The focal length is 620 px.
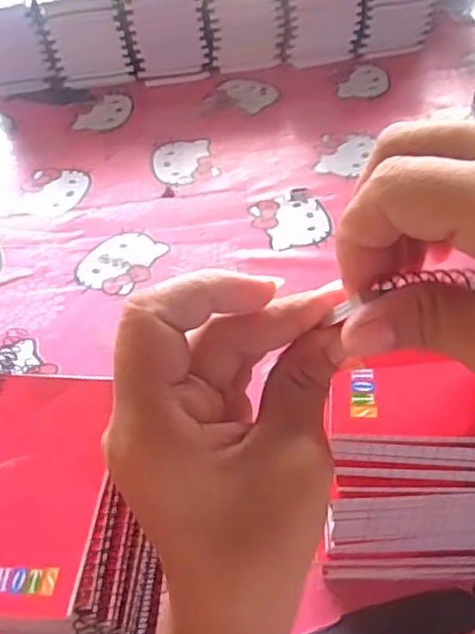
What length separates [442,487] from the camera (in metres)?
0.298

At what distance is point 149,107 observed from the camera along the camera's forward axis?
2.518ft

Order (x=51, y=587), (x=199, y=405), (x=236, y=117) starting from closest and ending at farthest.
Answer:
(x=199, y=405) → (x=51, y=587) → (x=236, y=117)

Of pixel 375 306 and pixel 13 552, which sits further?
pixel 13 552

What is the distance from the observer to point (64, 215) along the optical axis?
0.663 meters

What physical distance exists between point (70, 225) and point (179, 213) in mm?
111

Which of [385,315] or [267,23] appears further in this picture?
[267,23]

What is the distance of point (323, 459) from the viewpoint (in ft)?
0.617

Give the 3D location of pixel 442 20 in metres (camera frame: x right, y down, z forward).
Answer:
(0.287, -0.408, 0.861)

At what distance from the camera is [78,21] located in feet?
2.511

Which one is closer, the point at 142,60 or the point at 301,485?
the point at 301,485

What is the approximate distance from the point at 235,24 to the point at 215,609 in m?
0.757

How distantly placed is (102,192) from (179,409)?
1.773 feet

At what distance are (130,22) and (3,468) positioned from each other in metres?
0.609

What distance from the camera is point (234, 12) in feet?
2.570

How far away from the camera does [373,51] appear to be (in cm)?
81.5

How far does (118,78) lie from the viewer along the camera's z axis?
80.1 centimetres

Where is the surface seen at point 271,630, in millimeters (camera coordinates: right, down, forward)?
(11, 98, 186)

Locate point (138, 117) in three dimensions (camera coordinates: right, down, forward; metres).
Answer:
(-0.112, -0.231, 0.758)

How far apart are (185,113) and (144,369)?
0.632 metres

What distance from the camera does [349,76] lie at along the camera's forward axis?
2.585 ft

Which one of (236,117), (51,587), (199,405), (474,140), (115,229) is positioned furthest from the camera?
(236,117)

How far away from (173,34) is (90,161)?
196 millimetres
